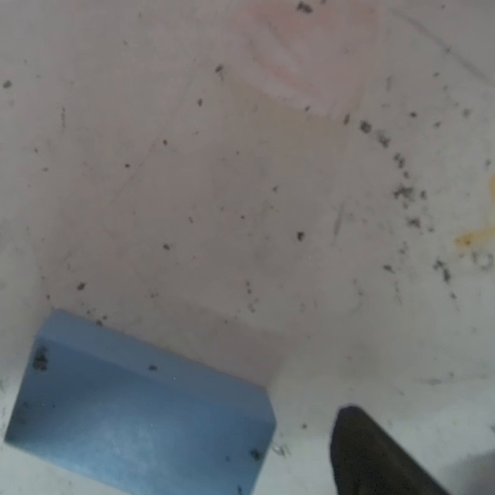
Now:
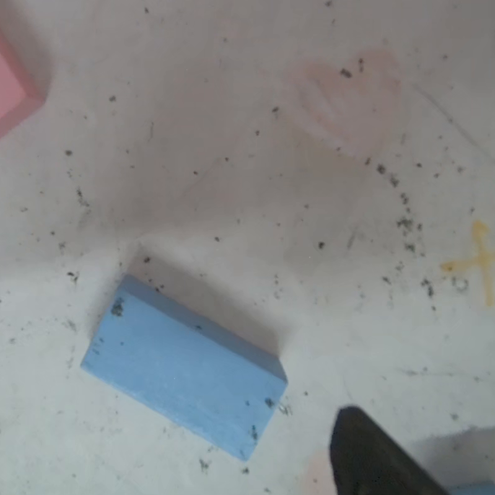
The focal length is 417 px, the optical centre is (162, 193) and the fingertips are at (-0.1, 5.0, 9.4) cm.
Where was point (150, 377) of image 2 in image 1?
[98, 443]
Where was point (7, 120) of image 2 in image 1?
out of view
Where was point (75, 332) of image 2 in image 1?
[2, 392]
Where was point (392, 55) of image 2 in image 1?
out of view
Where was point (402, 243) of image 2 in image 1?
[403, 219]
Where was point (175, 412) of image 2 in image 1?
[135, 483]
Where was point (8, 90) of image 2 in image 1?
out of view
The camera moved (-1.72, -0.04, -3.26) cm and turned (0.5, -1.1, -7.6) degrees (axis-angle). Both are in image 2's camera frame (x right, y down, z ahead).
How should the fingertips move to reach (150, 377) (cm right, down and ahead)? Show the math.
Same point in image 1: (98, 443)
Lens distortion: small
Corrected for the turn = (98, 443) rotated by (-0.5, 1.1, 7.6) degrees = (73, 437)
Shift in x = 73 - 150 = -77 px
Pixels from centre = 73 - 162 = -89 px
Depth = (focal length × move right - pixels from centre × move ahead) / shift = (417 × (-1.72) - (-89) × (-3.26)) / (-77) = (-717.24 - 290.14) / (-77) = -1007.38 / (-77) = 13.1 cm
Right of the camera ≈ -0.4 cm
Down from the camera ≈ 5.4 cm
Offset = (right, down, depth) - fingertips = (-0.4, 5.4, 13.1) - (-0.1, 5.0, 9.4) = (-0.3, 0.4, 3.7) cm
Between the fingers? no
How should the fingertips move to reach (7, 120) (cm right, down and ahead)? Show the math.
Same point in image 1: out of view, so can't triangulate
Depth by eye ≈ 13.5 cm
Right of the camera ≈ -5.0 cm
Down from the camera ≈ -2.2 cm
Offset = (right, down, depth) - fingertips = (-5.0, -2.2, 13.5) - (-0.1, 5.0, 9.4) = (-4.9, -7.2, 4.1) cm
Between the fingers? no
